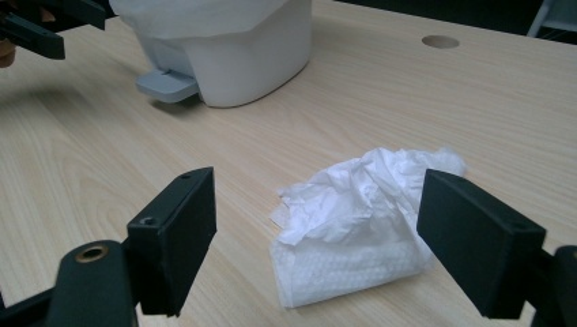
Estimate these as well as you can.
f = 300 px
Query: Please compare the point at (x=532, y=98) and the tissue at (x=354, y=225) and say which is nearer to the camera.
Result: the tissue at (x=354, y=225)
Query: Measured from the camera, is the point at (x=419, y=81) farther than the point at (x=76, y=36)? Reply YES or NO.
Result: NO
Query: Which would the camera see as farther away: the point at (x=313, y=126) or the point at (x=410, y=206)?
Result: the point at (x=313, y=126)
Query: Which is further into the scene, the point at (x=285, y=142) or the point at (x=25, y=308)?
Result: the point at (x=285, y=142)
